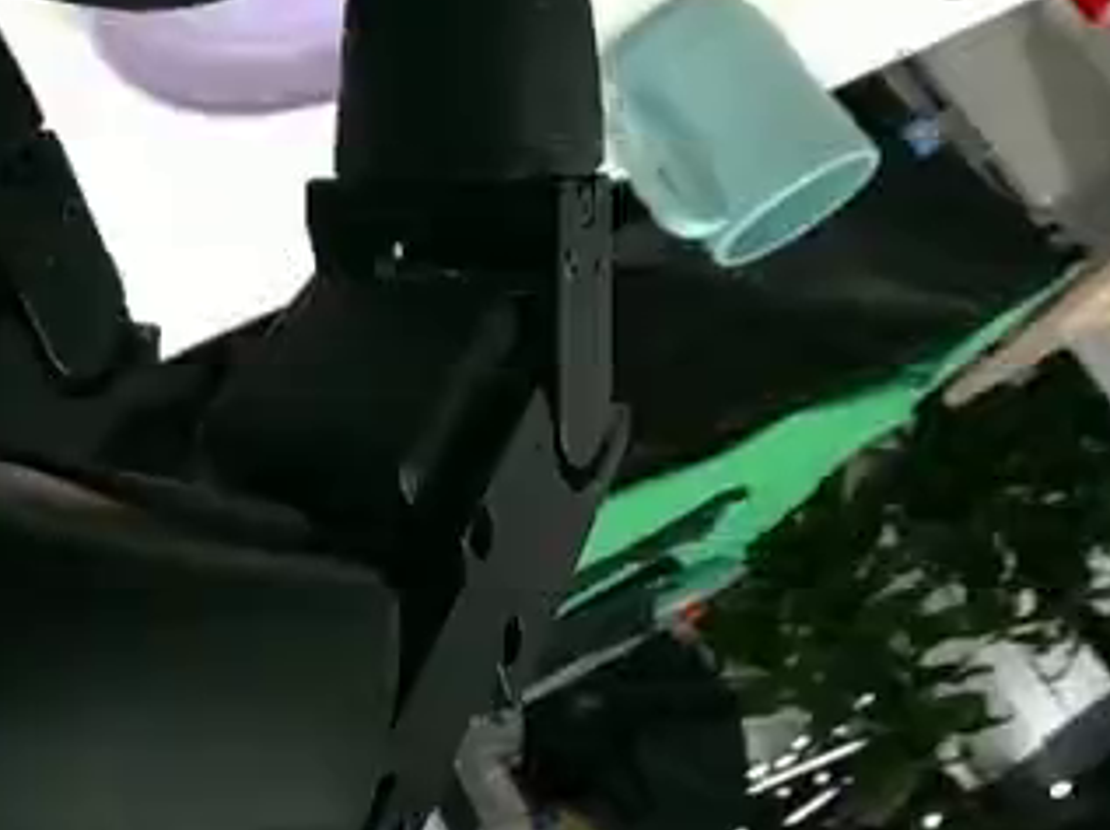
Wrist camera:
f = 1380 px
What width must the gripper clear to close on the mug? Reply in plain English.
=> Maybe 11.0 centimetres.
